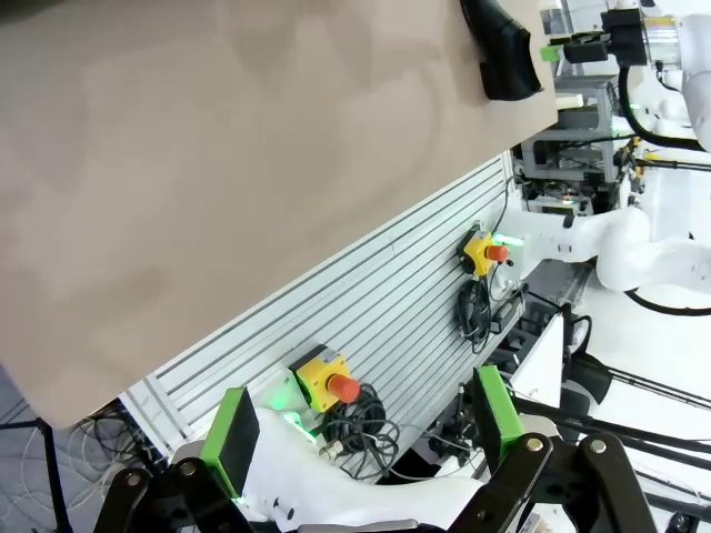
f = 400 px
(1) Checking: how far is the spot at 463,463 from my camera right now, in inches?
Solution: I'd say 36.1 inches.
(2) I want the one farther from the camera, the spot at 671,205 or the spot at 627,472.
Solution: It's the spot at 671,205.
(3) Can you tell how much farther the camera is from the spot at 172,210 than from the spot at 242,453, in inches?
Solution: Approximately 8.5 inches.
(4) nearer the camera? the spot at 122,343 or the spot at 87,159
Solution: That would be the spot at 87,159.
